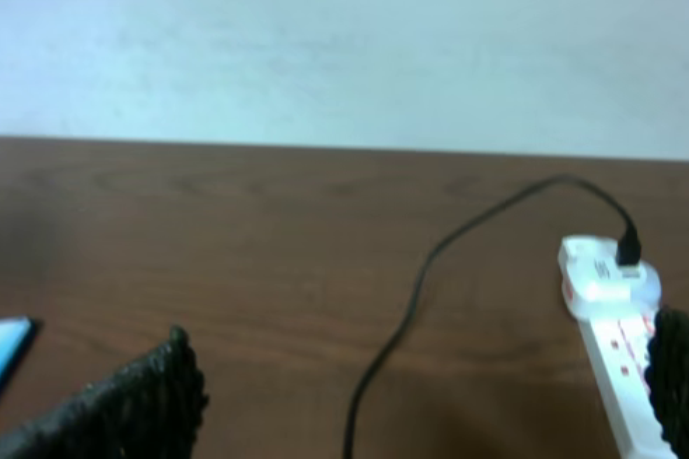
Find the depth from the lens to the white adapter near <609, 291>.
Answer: around 33.9 centimeters
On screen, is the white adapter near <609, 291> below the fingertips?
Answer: no
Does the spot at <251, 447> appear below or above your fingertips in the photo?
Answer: below
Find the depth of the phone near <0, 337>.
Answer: around 35.7 centimeters
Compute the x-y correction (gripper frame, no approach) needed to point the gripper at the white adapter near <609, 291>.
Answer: 14.7 centimeters to the right, 12.9 centimeters down
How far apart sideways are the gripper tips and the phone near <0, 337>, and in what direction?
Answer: 32.7 centimeters to the left
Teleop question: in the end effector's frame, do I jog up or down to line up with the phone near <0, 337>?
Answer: down
